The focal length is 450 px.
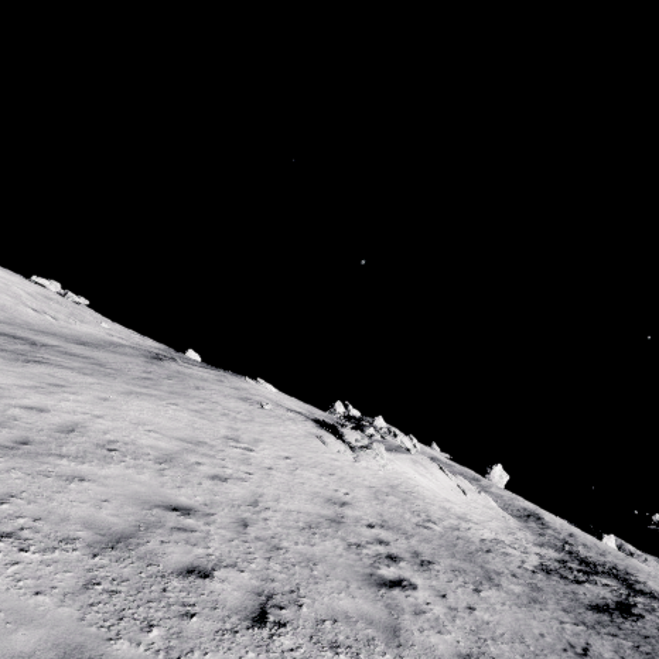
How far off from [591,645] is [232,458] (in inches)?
344

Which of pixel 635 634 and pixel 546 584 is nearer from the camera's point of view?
pixel 635 634

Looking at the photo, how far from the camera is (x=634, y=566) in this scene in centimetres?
2766

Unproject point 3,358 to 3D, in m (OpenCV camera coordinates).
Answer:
(-8.86, 0.83, 11.55)

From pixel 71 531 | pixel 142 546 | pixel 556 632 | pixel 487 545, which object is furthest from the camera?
pixel 487 545

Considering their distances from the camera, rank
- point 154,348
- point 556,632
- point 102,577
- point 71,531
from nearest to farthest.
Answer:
point 102,577 < point 71,531 < point 556,632 < point 154,348

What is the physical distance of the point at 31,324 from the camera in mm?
18092

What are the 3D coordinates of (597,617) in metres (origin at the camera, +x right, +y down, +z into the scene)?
(6.89, 7.52, 11.77)

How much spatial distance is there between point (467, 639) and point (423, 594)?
1.22 meters

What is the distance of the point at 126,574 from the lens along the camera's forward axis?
4.94 metres

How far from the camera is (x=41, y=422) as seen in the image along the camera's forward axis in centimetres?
855

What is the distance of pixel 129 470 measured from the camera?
8.10 m

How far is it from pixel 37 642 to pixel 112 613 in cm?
82

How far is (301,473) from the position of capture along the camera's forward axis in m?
13.0

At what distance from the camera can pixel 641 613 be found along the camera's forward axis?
46.6 feet

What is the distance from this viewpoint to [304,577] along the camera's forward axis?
6.81m

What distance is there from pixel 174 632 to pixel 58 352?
1282cm

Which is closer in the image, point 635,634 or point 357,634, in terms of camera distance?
point 357,634

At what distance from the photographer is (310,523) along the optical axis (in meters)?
9.50

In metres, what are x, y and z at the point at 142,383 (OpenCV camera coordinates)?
(-6.34, 1.90, 14.65)

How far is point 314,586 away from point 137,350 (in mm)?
18348

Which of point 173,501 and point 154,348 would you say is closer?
point 173,501

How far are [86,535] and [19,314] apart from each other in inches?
666
